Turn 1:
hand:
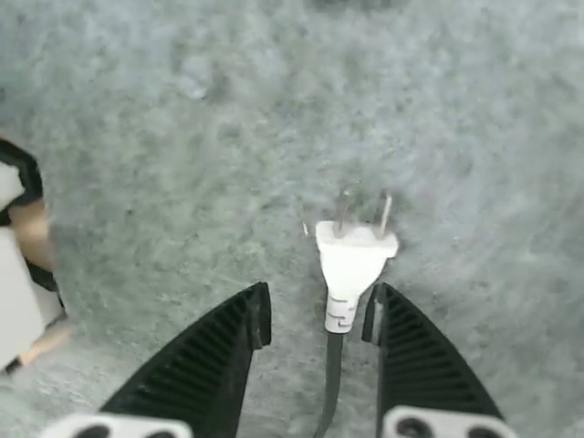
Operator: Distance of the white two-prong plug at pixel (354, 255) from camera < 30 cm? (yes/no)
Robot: Yes.
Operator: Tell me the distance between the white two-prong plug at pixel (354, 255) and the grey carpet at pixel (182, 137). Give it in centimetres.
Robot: 7 cm.
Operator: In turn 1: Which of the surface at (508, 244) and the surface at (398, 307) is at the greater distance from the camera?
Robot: The surface at (508, 244).
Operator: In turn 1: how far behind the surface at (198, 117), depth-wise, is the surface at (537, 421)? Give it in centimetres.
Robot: 4 cm.
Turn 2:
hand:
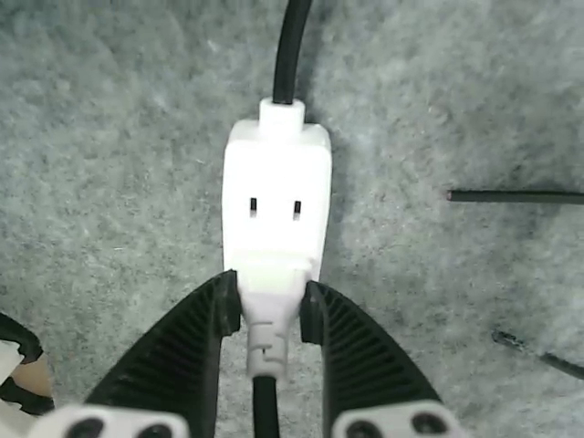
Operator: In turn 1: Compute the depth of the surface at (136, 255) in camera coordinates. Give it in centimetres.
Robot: 16 cm.
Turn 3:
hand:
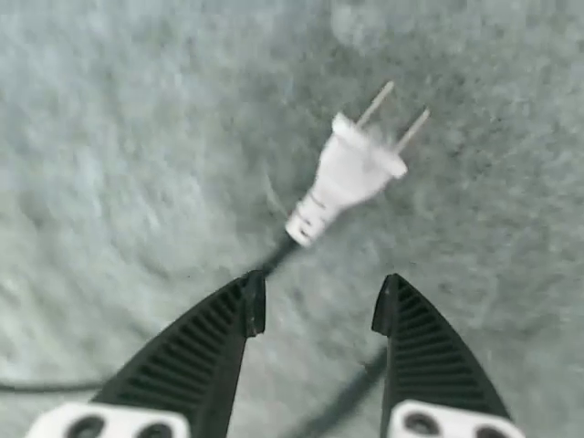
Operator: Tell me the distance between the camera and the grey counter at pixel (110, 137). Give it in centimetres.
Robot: 14 cm.
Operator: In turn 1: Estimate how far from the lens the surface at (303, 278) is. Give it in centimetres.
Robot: 16 cm.
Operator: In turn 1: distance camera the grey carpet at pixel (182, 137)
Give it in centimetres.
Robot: 14 cm.
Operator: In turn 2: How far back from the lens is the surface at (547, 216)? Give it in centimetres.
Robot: 13 cm.
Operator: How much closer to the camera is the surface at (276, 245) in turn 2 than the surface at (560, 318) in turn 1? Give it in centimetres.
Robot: 2 cm.
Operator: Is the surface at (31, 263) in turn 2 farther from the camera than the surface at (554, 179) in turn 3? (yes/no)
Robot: Yes.
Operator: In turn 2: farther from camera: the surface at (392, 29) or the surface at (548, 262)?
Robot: The surface at (548, 262).
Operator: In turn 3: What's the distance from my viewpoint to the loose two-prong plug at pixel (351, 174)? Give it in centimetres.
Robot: 12 cm.
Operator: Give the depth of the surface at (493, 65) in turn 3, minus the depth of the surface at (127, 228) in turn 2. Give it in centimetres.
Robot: -4 cm.
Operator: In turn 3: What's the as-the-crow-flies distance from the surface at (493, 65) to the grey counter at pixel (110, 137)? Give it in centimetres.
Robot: 12 cm.
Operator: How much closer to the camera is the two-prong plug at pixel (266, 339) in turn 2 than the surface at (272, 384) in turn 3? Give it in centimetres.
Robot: 3 cm.
